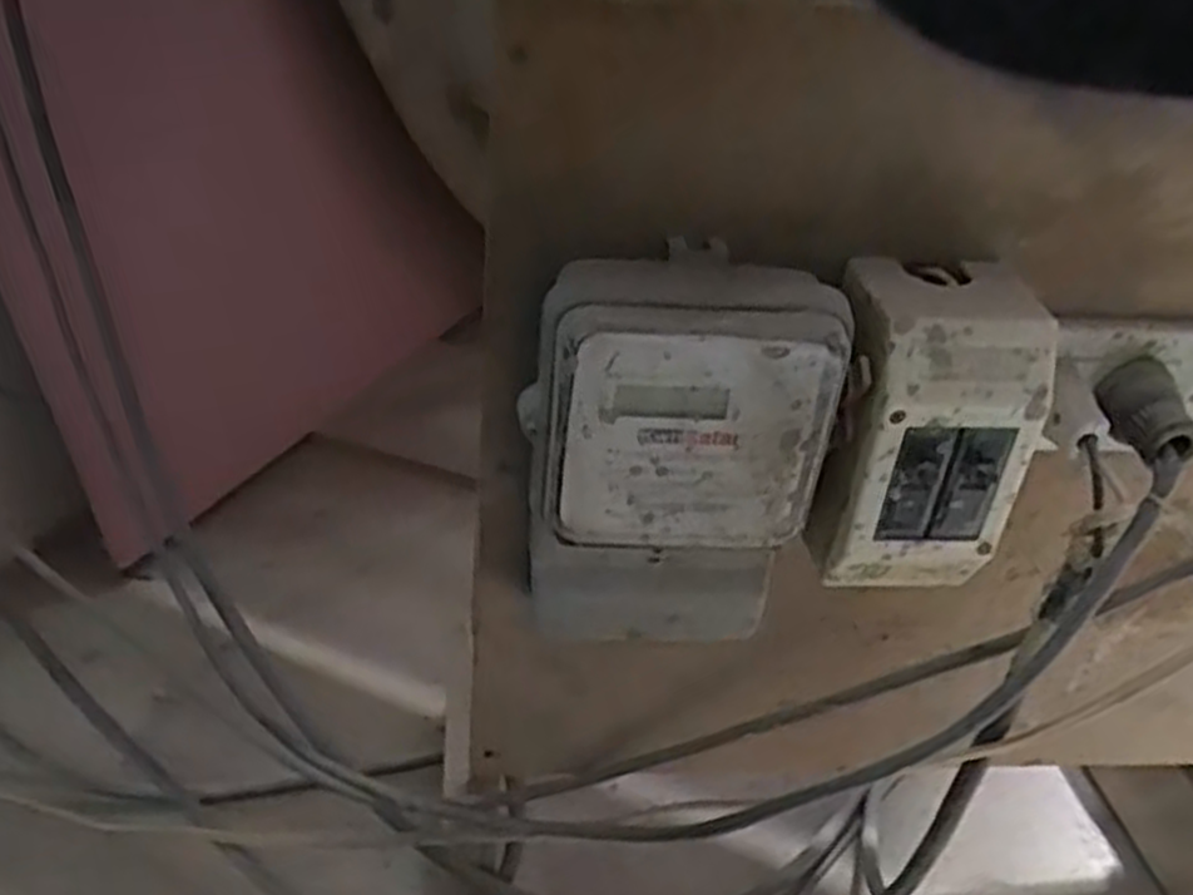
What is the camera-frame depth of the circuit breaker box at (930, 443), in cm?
42.1
